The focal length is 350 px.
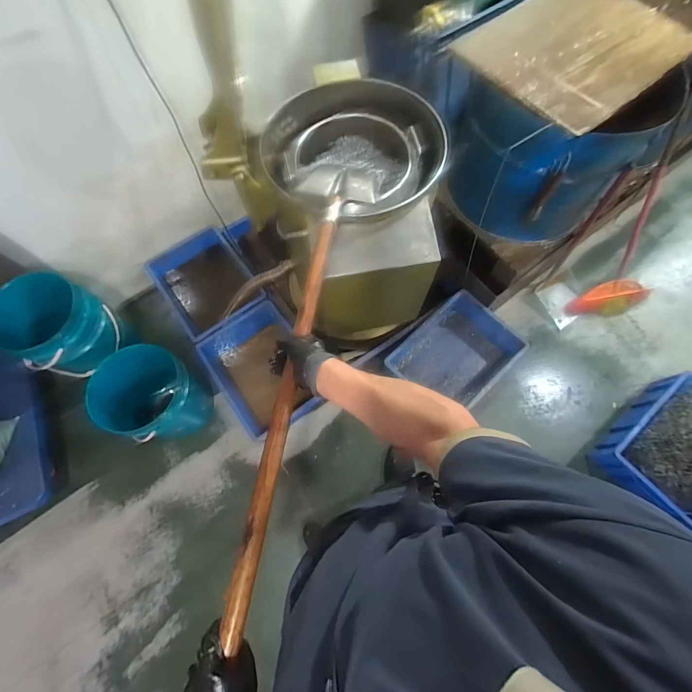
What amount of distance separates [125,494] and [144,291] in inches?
33.78

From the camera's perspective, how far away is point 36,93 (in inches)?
35.64

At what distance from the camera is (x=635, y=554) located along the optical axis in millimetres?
181

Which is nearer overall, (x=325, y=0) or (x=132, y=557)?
(x=325, y=0)

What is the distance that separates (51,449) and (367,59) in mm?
1971

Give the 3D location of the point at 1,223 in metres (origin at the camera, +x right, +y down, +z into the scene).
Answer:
(-1.085, -0.386, 1.105)

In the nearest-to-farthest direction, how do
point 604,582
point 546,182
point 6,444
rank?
1. point 604,582
2. point 546,182
3. point 6,444

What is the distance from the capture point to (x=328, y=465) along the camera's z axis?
1349mm

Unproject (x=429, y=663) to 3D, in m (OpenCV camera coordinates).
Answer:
(0.046, 0.175, 0.193)

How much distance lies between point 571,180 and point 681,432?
0.930 m

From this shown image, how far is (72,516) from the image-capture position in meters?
1.324

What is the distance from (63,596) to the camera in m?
1.235

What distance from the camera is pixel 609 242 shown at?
166.0 cm

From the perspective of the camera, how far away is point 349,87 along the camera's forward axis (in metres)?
0.966

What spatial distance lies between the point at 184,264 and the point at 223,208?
1.074 ft

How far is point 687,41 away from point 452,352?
1128 mm

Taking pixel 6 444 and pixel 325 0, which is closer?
pixel 325 0

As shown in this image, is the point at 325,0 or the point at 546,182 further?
the point at 325,0

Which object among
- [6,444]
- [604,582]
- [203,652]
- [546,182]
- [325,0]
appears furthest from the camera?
[6,444]

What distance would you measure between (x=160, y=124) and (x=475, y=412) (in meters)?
1.527

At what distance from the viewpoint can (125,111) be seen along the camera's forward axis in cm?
104.8

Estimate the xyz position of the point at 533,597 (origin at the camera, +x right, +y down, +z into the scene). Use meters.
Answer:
(0.102, 0.137, 0.189)

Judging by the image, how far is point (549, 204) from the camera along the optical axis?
3.882 feet
